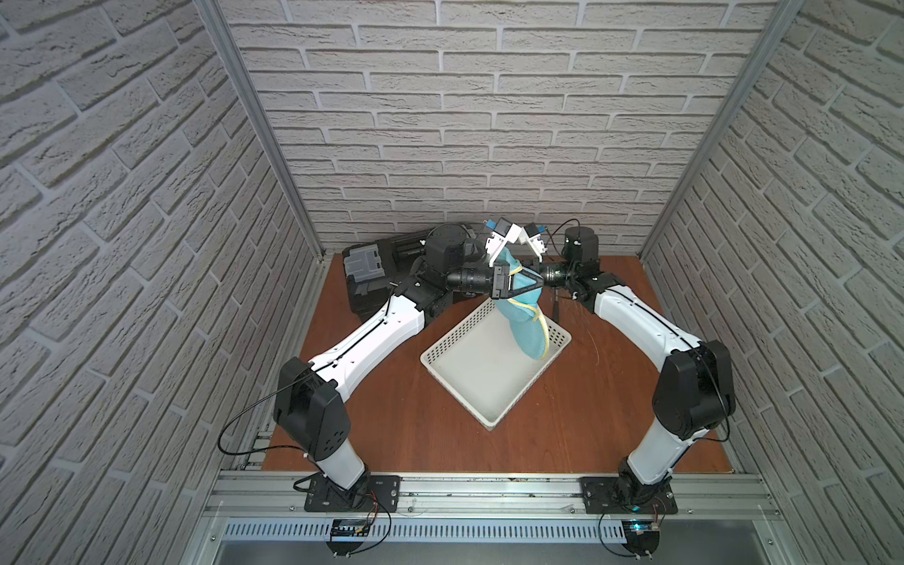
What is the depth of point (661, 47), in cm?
77.4
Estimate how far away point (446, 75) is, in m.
0.82
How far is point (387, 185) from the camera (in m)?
1.06
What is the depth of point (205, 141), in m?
0.71
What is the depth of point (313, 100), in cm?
86.7
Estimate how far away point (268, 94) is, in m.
0.85
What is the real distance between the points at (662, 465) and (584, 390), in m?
0.34
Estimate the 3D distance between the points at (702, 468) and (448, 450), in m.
0.60
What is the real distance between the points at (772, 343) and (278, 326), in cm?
125.8
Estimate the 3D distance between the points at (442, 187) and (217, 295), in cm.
65.9
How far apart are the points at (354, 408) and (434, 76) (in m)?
0.85
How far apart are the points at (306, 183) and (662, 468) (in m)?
1.14
